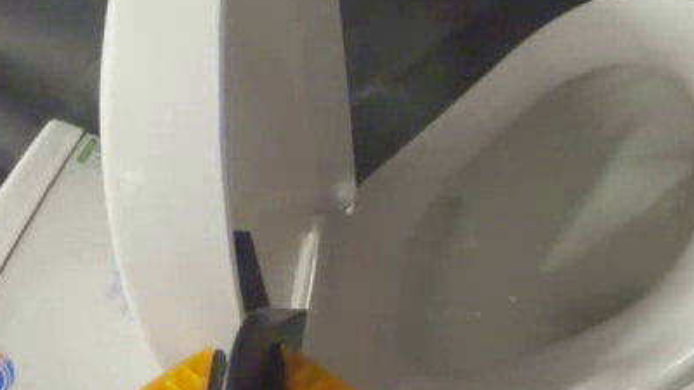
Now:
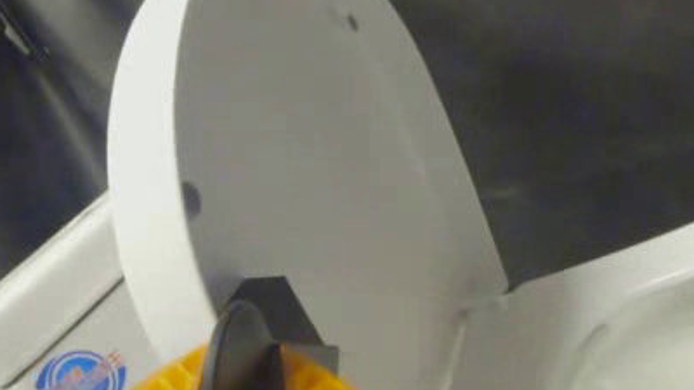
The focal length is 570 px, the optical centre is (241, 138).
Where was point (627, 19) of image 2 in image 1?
out of view
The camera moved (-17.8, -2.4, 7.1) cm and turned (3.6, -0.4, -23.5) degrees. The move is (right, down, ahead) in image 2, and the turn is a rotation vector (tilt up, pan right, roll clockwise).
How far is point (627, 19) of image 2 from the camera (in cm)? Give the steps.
Same point in image 1: out of view, so can't triangulate
Depth by eye ≈ 54.7 cm
